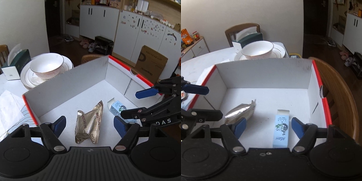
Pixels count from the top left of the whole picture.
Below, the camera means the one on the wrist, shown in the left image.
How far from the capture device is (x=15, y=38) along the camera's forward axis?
79.0 cm

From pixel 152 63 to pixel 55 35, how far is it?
2652 millimetres

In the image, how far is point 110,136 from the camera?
0.258 meters

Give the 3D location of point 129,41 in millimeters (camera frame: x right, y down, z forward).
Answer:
(676, -856, 1604)

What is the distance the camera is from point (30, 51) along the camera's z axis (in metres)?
1.042

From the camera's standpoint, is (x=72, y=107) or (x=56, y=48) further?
(x=56, y=48)

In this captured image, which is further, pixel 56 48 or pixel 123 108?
pixel 56 48

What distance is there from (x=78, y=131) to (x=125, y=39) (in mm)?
1843

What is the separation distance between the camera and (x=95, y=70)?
1.090ft

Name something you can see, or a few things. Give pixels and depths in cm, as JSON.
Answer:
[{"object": "gold foil packet", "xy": [89, 124], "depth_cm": 22.2}, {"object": "light blue carton", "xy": [116, 109], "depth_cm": 27.9}, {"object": "green tissue box", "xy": [17, 62], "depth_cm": 34.4}]

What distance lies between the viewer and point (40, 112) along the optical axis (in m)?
0.266

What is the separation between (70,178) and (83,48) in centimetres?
238.6

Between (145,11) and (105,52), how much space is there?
117.0 centimetres

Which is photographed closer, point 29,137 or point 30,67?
point 29,137

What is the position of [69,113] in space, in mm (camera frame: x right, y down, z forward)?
(-60, 68, 296)

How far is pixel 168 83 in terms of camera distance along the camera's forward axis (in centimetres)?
17.6

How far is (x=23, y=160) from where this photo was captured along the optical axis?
40 millimetres

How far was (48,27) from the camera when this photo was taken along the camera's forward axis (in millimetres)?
2306
